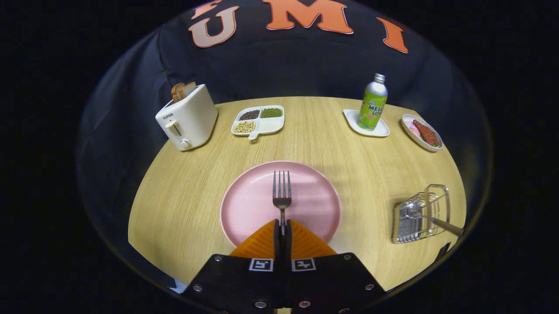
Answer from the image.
Input: How far are the wooden table at (x=183, y=183) and the round pink plate at (x=244, y=209) from each other?
(A) 59 mm
(B) 105 mm
(C) 189 mm
Output: (C) 189 mm
Input: Give me the range from the camera to the wooden table at (x=183, y=183).
(A) 440 mm
(B) 291 mm
Output: (B) 291 mm
Input: Distance of the point at (x=251, y=230) from the lens?
(A) 105 mm
(B) 210 mm
Output: (B) 210 mm
